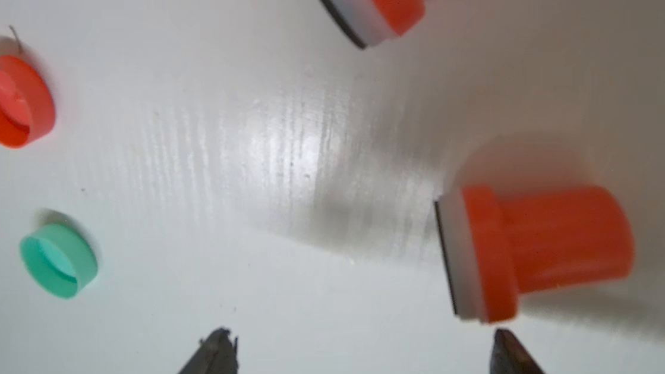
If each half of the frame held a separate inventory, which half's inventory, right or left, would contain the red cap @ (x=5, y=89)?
Left.

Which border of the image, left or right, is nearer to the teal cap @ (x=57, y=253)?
Left.

